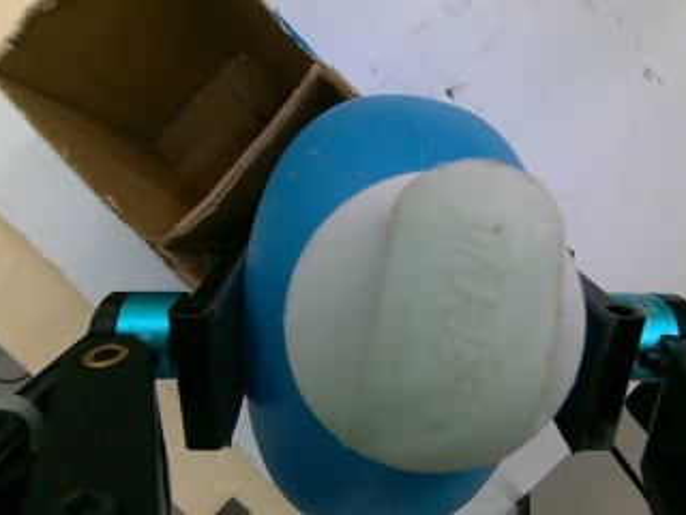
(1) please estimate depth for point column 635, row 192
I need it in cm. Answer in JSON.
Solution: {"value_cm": 34.4}
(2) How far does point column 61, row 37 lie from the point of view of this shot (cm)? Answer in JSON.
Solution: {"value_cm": 20.8}
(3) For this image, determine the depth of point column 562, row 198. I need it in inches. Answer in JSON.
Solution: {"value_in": 13.6}
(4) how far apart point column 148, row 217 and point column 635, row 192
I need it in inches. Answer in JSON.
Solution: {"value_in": 13.2}
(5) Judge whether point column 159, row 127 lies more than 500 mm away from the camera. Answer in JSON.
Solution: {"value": false}
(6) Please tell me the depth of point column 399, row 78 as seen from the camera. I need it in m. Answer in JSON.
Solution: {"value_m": 0.341}
